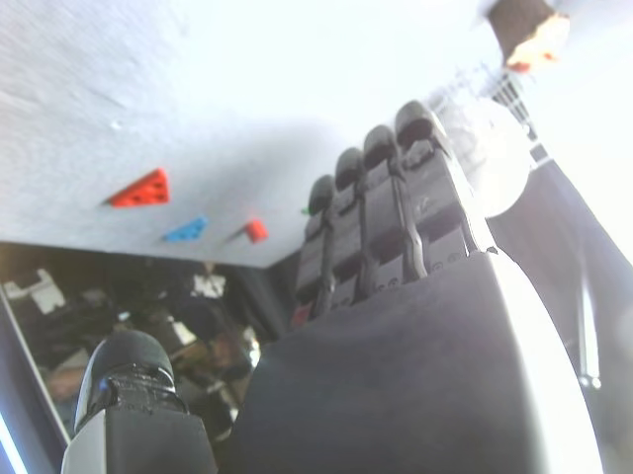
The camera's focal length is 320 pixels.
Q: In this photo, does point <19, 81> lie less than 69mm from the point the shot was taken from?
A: no
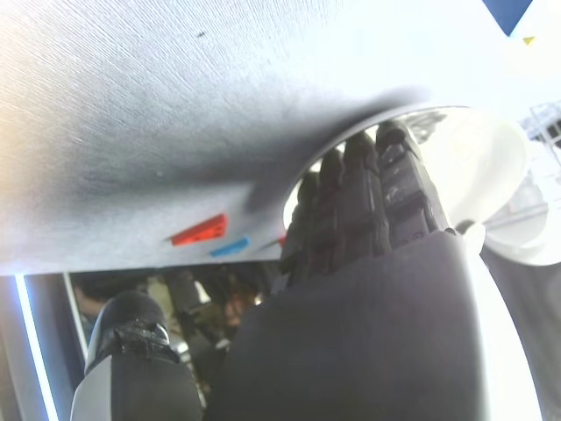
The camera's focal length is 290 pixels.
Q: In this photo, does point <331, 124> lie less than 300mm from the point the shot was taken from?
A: yes
